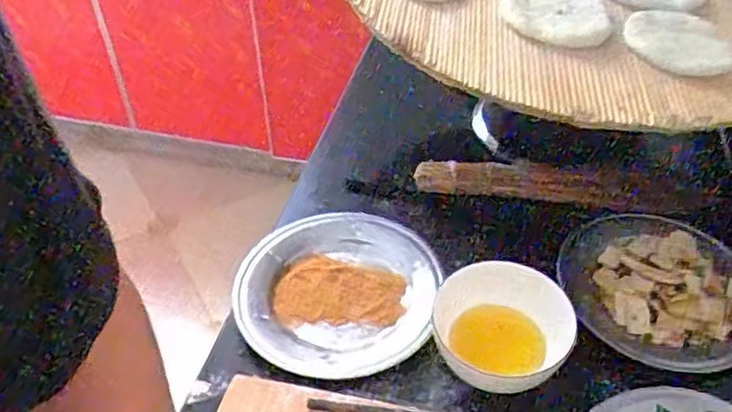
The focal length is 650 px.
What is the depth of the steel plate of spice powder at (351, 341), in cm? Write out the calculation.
Edges: (232, 285), (440, 285)
Actual size: about 21.7 cm
Size in the image = 440 - 232 = 208 px
Distance from the camera = focal length * actual size / size in the image = 650 * 21.7 / 208 = 67.8 cm
